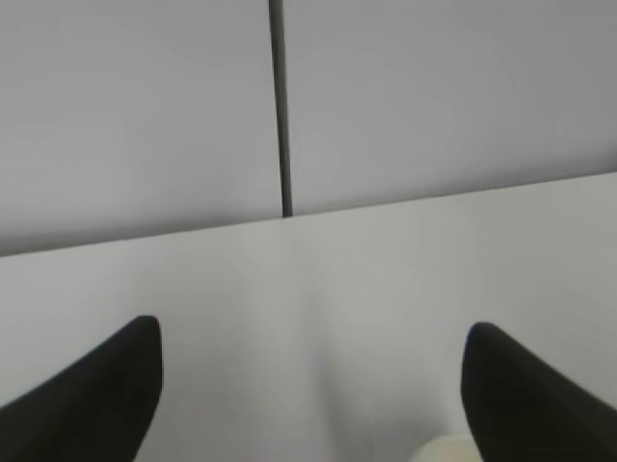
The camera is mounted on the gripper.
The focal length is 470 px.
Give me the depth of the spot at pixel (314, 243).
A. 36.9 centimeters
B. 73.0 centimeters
A
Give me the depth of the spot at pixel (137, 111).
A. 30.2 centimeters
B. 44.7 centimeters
A
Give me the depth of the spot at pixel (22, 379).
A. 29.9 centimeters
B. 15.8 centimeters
A
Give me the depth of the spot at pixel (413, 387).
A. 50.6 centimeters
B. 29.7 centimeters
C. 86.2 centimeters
B
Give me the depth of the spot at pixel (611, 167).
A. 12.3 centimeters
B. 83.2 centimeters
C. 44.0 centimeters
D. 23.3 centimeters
C
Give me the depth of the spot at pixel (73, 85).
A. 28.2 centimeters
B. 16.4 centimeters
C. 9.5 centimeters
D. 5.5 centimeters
A
